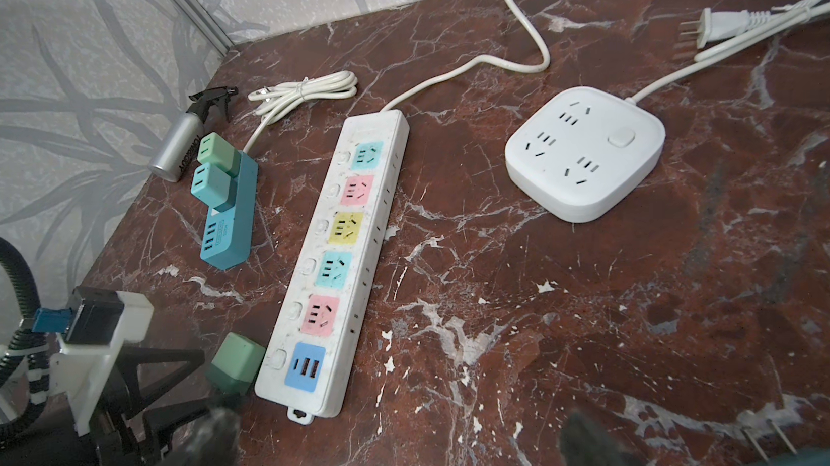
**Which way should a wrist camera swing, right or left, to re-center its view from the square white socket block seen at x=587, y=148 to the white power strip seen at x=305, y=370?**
left

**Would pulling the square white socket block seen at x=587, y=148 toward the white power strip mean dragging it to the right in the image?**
no

